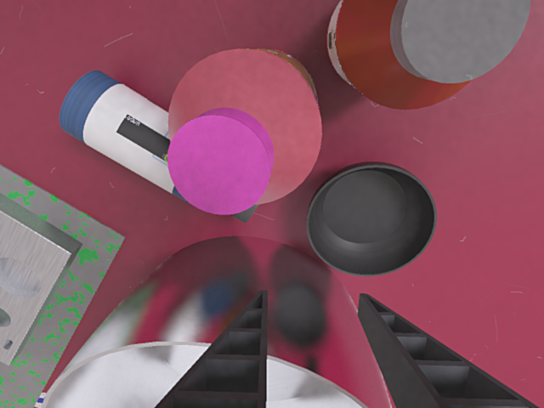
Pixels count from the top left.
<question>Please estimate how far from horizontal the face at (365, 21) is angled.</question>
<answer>approximately 58 deg</answer>
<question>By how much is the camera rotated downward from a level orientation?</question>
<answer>approximately 64 deg</answer>
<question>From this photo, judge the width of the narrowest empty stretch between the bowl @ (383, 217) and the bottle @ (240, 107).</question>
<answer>approximately 2.7 cm</answer>
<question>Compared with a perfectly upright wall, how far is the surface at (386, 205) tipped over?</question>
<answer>approximately 90 deg</answer>
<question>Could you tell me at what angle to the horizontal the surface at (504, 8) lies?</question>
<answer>approximately 0 deg</answer>
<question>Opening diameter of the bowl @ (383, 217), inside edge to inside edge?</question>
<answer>approximately 7.8 cm</answer>
